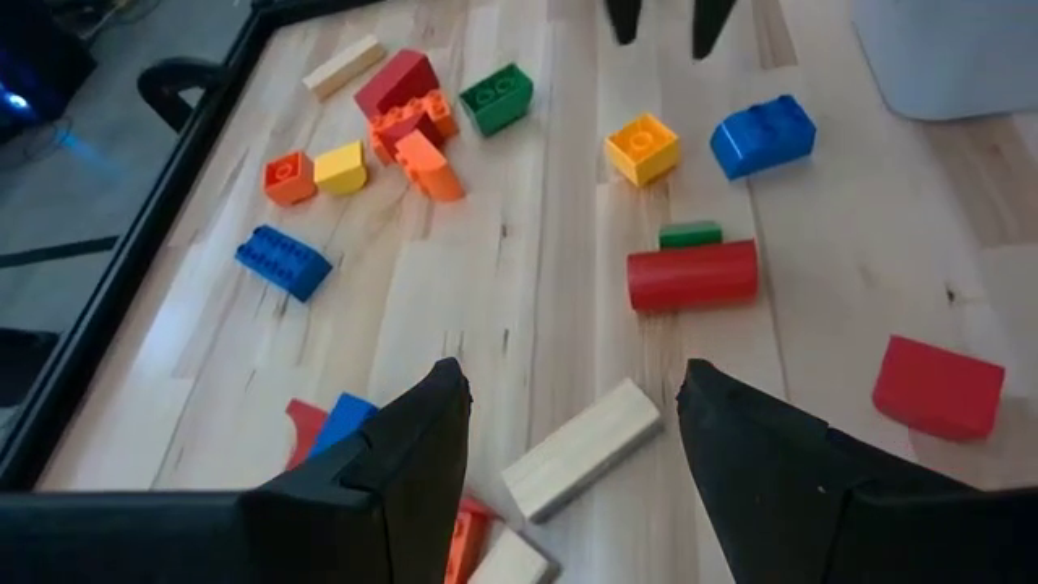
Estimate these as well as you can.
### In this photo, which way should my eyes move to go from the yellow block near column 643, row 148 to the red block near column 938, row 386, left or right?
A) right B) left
A

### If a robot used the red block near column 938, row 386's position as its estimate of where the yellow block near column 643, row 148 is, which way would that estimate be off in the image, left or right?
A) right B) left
A

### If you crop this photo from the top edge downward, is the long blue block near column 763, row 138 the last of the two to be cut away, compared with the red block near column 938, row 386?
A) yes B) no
B

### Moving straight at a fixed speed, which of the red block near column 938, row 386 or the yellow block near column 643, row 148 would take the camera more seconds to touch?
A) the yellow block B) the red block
A

